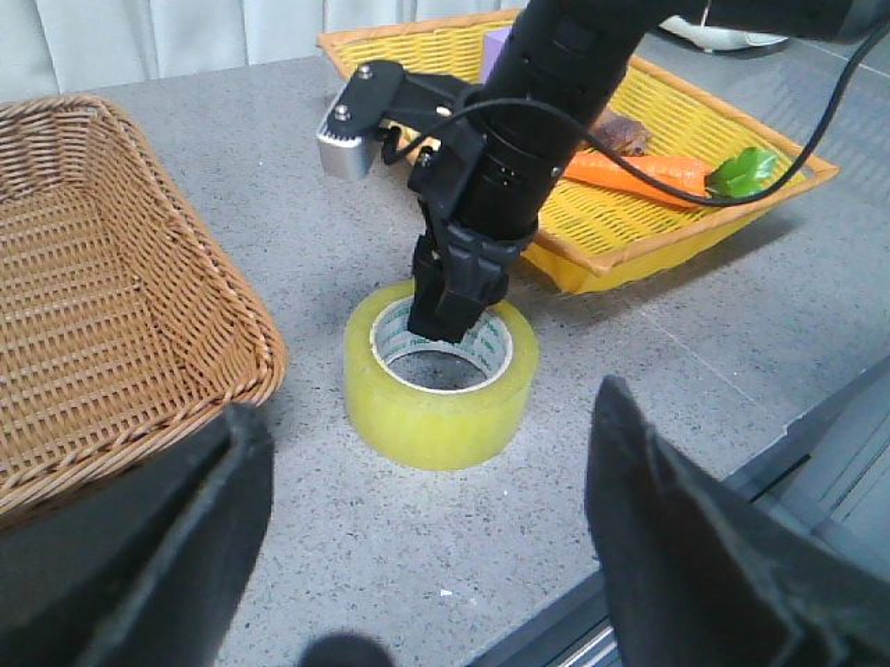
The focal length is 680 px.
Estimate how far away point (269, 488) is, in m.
0.108
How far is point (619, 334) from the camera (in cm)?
47.7
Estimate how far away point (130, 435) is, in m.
0.297
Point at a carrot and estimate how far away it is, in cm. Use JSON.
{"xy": [682, 173], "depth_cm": 56.9}
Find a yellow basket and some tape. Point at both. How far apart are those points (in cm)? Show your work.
Yellow basket: pixel (604, 228), depth ≈ 55.4 cm
Tape: pixel (434, 430), depth ≈ 35.5 cm
Offset across the image ≈ 18.4 cm
Depth offset = 55.4 - 35.5 = 19.9 cm
Distance = sqrt(offset across the image^2 + depth offset^2) = sqrt(18.4^2 + 19.9^2) = 27.1 cm
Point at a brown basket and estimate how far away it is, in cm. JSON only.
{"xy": [134, 330], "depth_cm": 41.3}
